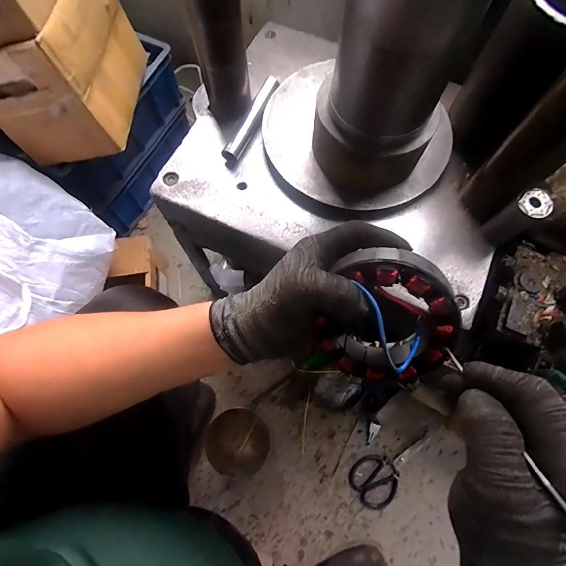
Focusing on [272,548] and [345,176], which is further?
[272,548]

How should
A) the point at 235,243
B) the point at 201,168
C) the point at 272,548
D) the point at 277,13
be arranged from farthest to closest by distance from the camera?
the point at 277,13 → the point at 272,548 → the point at 235,243 → the point at 201,168

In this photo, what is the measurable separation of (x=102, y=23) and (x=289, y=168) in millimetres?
482

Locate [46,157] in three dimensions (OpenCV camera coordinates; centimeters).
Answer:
(-45.5, -24.2, 64.0)

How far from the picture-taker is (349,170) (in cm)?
40.3

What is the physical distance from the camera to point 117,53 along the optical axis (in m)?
0.639

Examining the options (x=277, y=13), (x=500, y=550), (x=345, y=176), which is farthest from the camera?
(x=277, y=13)

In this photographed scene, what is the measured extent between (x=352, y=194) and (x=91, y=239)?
0.530 m

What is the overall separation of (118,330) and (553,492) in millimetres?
319

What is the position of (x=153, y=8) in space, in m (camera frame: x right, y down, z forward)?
(-0.420, -0.892, 1.082)

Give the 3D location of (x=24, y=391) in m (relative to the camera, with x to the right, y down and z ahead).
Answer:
(-0.222, 0.093, 0.286)

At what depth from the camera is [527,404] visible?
0.638 ft

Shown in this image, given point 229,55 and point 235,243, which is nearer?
point 229,55

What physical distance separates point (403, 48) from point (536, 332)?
434 mm

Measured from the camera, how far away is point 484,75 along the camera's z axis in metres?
0.407

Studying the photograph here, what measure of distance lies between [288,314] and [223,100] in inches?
15.27

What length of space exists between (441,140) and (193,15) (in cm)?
35.2

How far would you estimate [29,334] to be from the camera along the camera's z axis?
297 millimetres

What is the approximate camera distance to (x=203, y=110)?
0.511 metres

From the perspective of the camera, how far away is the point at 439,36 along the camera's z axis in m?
0.271

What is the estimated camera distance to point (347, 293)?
0.238 m

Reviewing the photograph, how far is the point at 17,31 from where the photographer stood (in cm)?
47.2
